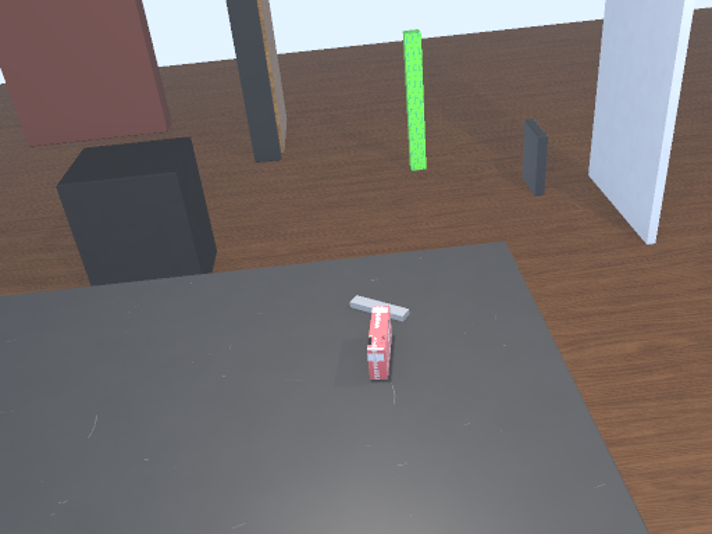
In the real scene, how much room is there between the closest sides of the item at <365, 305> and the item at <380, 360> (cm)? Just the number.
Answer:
3.5
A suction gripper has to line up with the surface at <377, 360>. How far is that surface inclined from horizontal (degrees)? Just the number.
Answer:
90
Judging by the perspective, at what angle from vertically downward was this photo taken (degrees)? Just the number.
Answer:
58
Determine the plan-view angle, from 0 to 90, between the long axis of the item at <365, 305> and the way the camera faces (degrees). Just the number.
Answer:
56
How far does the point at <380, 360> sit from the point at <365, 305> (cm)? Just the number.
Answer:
15.9
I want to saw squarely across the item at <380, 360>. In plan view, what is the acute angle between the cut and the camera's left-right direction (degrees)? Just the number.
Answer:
9
